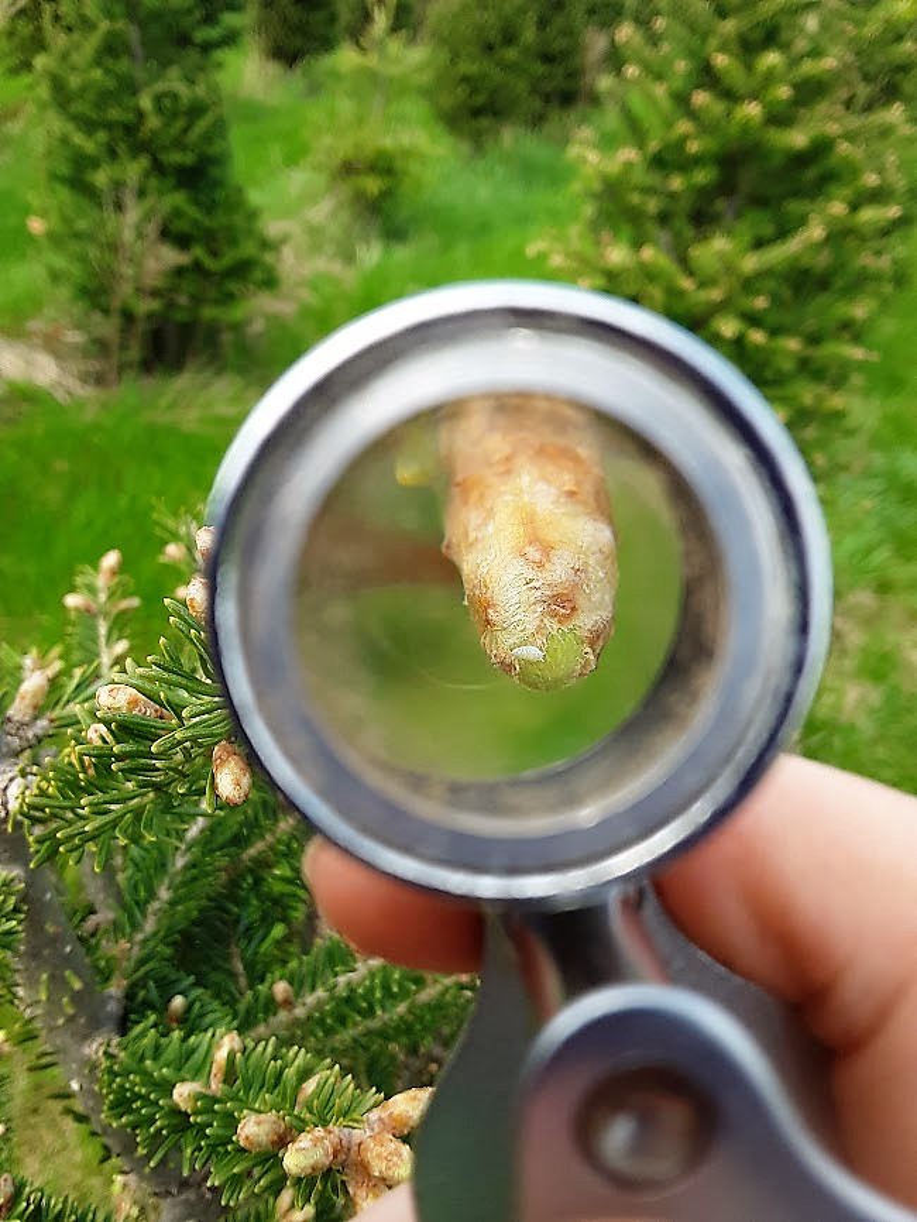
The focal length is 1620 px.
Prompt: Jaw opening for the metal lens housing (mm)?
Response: Roughly 26 mm.

